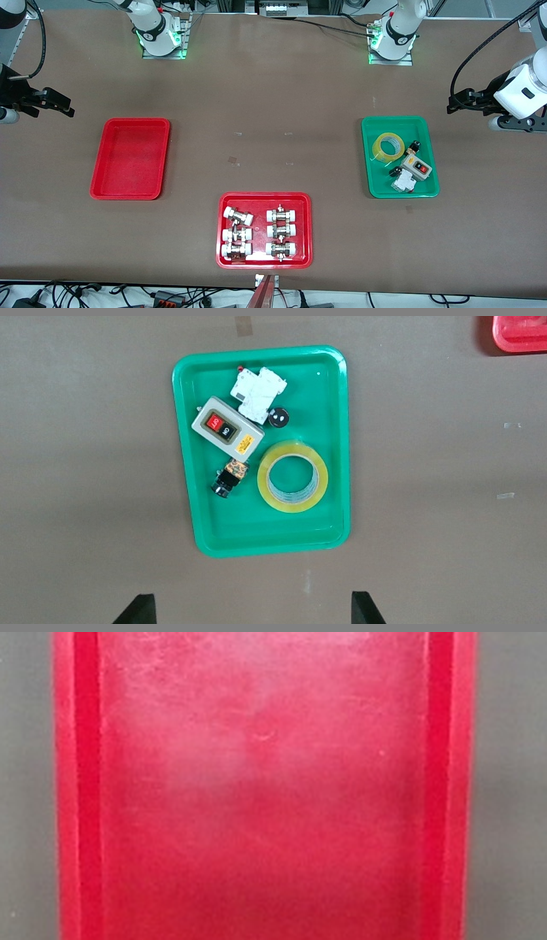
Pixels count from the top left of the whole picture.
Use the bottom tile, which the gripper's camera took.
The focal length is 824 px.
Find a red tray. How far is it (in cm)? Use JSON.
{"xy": [268, 792], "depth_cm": 55.5}
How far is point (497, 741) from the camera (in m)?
0.55
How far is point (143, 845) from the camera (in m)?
0.56
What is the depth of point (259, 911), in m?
0.57
